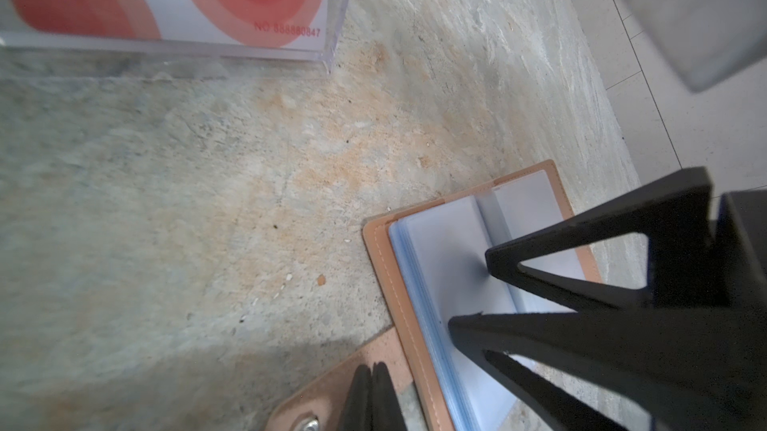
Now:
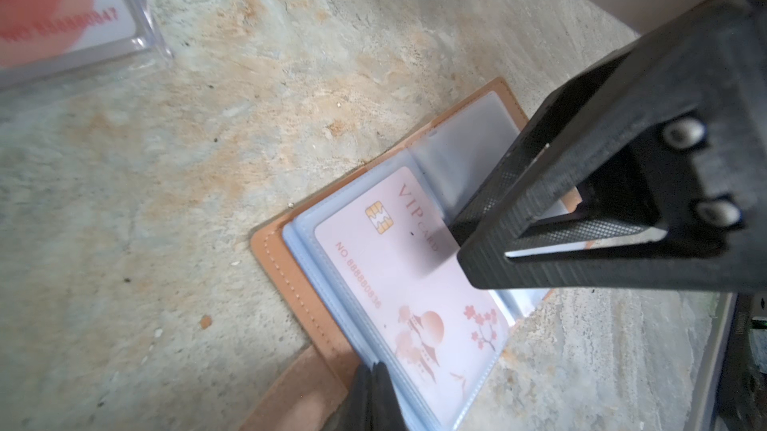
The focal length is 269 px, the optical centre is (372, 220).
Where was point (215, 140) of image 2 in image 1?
[347, 141]
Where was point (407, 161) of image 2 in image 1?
[472, 204]
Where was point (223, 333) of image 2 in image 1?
[331, 294]
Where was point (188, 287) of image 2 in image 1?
[313, 247]
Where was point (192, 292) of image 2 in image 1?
[315, 252]
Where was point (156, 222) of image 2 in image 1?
[301, 188]
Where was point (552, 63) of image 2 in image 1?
[567, 163]
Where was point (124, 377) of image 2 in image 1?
[260, 305]
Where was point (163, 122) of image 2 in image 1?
[317, 116]
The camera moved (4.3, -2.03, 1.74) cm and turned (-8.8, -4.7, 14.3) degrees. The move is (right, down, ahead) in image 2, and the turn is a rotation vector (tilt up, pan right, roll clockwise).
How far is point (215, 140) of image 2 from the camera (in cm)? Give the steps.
Same point in image 1: (347, 141)
Lens distortion: small
Corrected for the turn = (347, 141) rotated by (8.8, 4.7, -14.3) degrees = (343, 101)
Shift in x = 343 - 215 = 128 px
Pixels from centre = 343 - 372 = -29 px
Depth = (focal length · move right - pixels from centre · move ahead) / shift = (269 · 4.3 - (-29) · 1.74) / 128 = (1156.7 - (-50.46)) / 128 = 1207.16 / 128 = 9.4 cm
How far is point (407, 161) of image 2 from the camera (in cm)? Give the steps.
Same point in image 1: (472, 204)
Lens distortion: small
Corrected for the turn = (472, 204) rotated by (8.8, 4.7, -14.3) degrees = (488, 132)
Shift in x = 488 - 407 = 81 px
Pixels from centre = 488 - 372 = 116 px
Depth = (focal length · move right - pixels from centre · move ahead) / shift = (269 · 4.3 - 116 · 1.74) / 81 = (1156.7 - 201.84) / 81 = 954.86 / 81 = 11.8 cm
